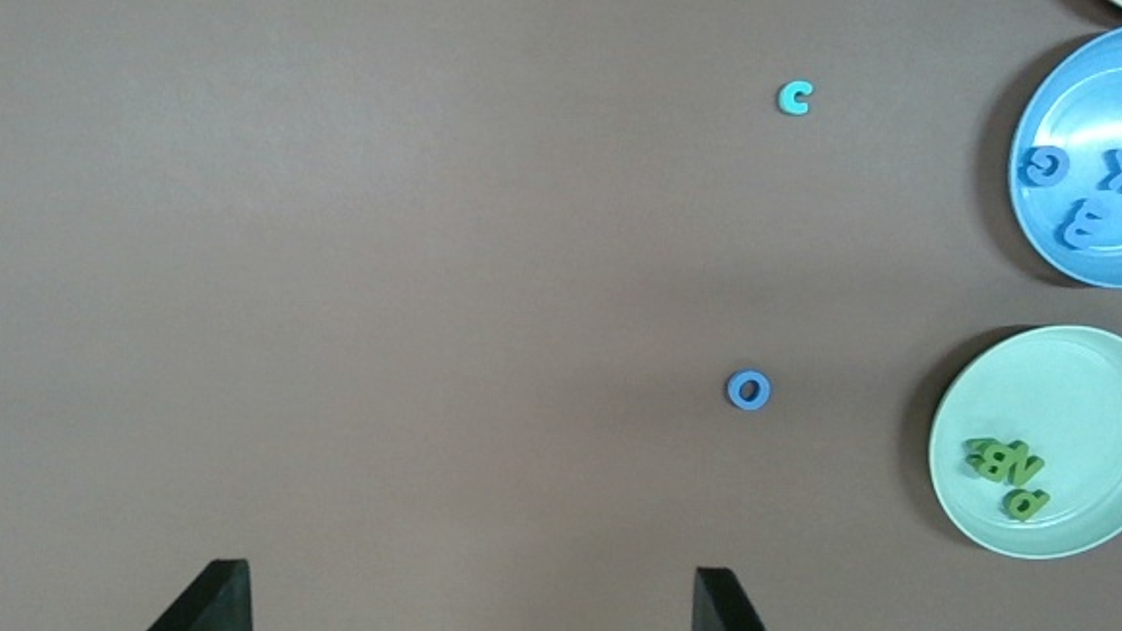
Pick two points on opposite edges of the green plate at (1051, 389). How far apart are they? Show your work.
Real size ~ 19.5 cm
Opposite edges: (1031, 331), (1031, 558)
Size in pixels = 558 - 331 = 227 px
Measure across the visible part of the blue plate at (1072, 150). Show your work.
Real size ~ 16.8 cm
Opposite edges: (1072, 55), (1072, 276)
Size in pixels = 276 - 55 = 221 px
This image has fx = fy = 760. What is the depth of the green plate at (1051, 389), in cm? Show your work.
Distance from the camera = focal length * real size / size in pixels = 760 * 19.5 / 227 = 65.3 cm
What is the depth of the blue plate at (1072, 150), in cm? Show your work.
Distance from the camera = focal length * real size / size in pixels = 760 * 16.8 / 221 = 57.8 cm
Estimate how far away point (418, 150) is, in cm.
59.4
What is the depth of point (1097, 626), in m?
0.660
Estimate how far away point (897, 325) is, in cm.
61.5
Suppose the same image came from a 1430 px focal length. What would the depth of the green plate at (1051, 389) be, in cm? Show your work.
Distance from the camera = focal length * real size / size in pixels = 1430 * 19.5 / 227 = 122.8 cm
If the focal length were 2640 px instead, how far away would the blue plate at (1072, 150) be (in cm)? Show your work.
Distance from the camera = focal length * real size / size in pixels = 2640 * 16.8 / 221 = 200.7 cm
